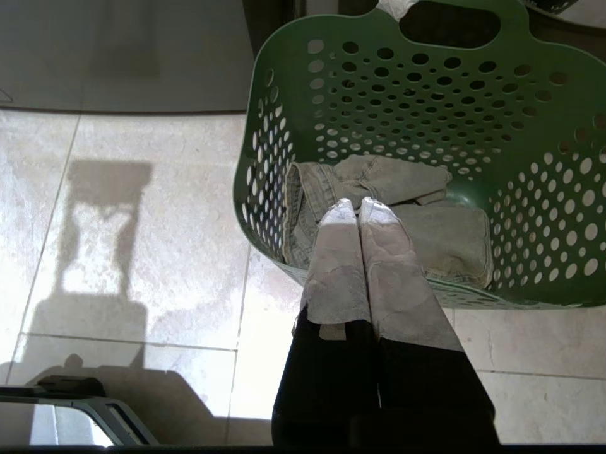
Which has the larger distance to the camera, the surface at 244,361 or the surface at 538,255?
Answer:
the surface at 244,361
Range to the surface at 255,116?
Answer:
419mm
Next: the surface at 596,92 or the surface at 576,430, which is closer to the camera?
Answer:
the surface at 596,92
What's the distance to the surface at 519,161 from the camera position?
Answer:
566mm
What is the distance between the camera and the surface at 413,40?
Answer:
436mm
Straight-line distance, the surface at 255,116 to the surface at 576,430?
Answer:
634mm
